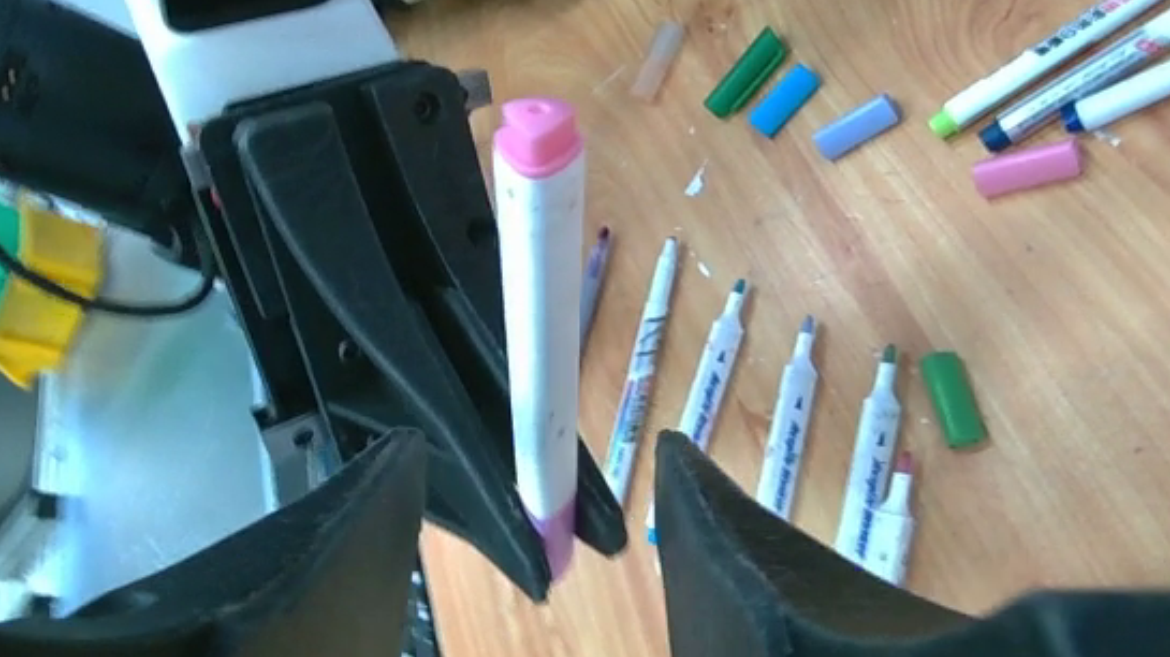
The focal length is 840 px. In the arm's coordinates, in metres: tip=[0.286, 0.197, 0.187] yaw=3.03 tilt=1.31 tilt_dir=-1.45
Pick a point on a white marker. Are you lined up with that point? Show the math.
White marker: pixel (539, 149)
Spot straight below the gripper: (890, 541)
Gap right in the image ≈ 0.034 m (measured parallel to the ground, though from here the point appears left of the landing spot)
Gap up in the image ≈ 0.031 m
Image right, in the arm's axes = (cos(yaw), sin(yaw)) = (cos(3.03), sin(3.03)) = (-0.994, 0.111)
Image up, in the arm's axes = (-sin(yaw), cos(yaw)) = (-0.111, -0.994)
Move = gap right × image right + gap up × image up = 0.034 × (-0.994, 0.111) + 0.031 × (-0.111, -0.994) = (-0.037, -0.027) m
Goal = tip + move = (0.286, 0.197) + (-0.037, -0.027) = (0.249, 0.170) m
Length of the move = √((-0.037)² + (-0.027)²) = 0.046 m
Lined up (within 0.02 m)? 0.046 ≥ 0.02, so no
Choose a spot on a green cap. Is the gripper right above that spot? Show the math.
Green cap: pixel (945, 370)
Spot straight below the gripper: (890, 541)
Gap right in the image ≈ 0.025 m
Gap up in the image ≈ 0.052 m
Image right, in the arm's axes = (cos(yaw), sin(yaw)) = (cos(3.03), sin(3.03)) = (-0.994, 0.111)
Image up, in the arm's axes = (-sin(yaw), cos(yaw)) = (-0.111, -0.994)
Move = gap right × image right + gap up × image up = 0.025 × (-0.994, 0.111) + 0.052 × (-0.111, -0.994) = (-0.031, -0.049) m
Goal = tip + move = (0.286, 0.197) + (-0.031, -0.049) = (0.255, 0.148) m
Length of the move = √((-0.031)² + (-0.049)²) = 0.058 m
Lined up (within 0.02 m)? 0.058 ≥ 0.02, so no
